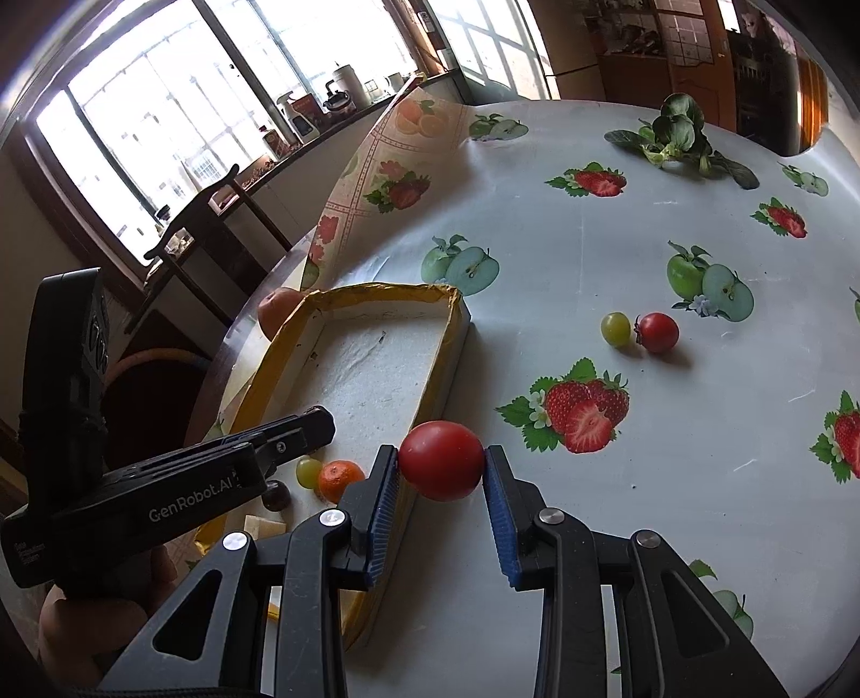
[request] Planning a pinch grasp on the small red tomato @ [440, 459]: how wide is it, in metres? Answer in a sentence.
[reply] The small red tomato @ [440, 459] measures 0.030 metres across.
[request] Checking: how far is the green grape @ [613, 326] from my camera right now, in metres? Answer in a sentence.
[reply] In camera coordinates, the green grape @ [613, 326] has a depth of 0.219 metres.
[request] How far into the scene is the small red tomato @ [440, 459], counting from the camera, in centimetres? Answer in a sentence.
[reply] The z-distance from the camera to the small red tomato @ [440, 459] is 10.7 centimetres.
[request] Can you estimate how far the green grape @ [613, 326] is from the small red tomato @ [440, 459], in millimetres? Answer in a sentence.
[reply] In the real scene, the small red tomato @ [440, 459] and the green grape @ [613, 326] are separated by 181 millimetres, point to point.
